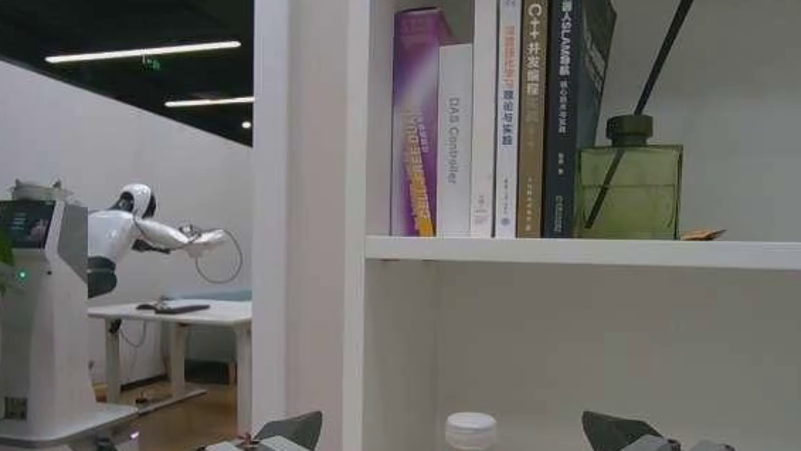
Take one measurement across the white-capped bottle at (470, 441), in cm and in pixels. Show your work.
True size: about 4.0 cm
Opposite edges: (444, 441), (496, 441)
Size in the image = 496 - 444 = 52 px
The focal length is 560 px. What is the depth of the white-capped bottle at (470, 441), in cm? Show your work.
Depth = focal length * true size / size in the image = 560 * 4.0 / 52 = 43.1 cm
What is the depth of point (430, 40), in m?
0.485
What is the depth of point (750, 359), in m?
0.590
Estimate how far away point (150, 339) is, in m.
3.993
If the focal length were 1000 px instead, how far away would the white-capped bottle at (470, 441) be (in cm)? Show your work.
Depth = focal length * true size / size in the image = 1000 * 4.0 / 52 = 76.9 cm
